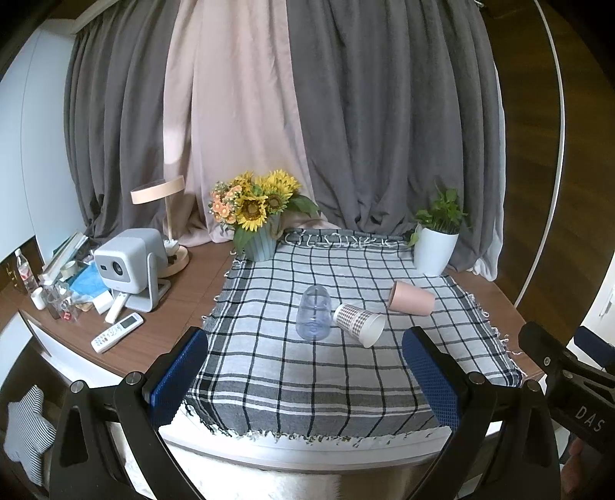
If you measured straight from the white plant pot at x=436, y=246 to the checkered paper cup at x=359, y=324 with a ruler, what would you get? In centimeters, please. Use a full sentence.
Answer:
Between the white plant pot at x=436, y=246 and the checkered paper cup at x=359, y=324, the distance is 37.5cm.
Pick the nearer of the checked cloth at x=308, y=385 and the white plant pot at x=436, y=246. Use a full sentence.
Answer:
Between the checked cloth at x=308, y=385 and the white plant pot at x=436, y=246, the one more in the foreground is the checked cloth.
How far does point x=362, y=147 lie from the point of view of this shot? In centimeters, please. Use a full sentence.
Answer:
Point x=362, y=147 appears at a camera distance of 65.8cm.
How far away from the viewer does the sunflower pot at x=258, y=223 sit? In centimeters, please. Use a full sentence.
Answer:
The z-distance from the camera to the sunflower pot at x=258, y=223 is 58.5cm.
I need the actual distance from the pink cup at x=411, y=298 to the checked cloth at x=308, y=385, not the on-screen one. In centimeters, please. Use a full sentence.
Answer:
Going straight from the pink cup at x=411, y=298 to the checked cloth at x=308, y=385 covers 30.0cm.
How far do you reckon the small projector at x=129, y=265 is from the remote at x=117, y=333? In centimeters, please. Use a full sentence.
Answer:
The segment joining the small projector at x=129, y=265 and the remote at x=117, y=333 has a length of 16.8cm.
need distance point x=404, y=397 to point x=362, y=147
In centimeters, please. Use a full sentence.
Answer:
distance from point x=404, y=397 to point x=362, y=147 is roughly 67.3cm
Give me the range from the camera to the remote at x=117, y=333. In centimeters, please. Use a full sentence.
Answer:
The camera sees the remote at x=117, y=333 at a depth of 41.0cm.
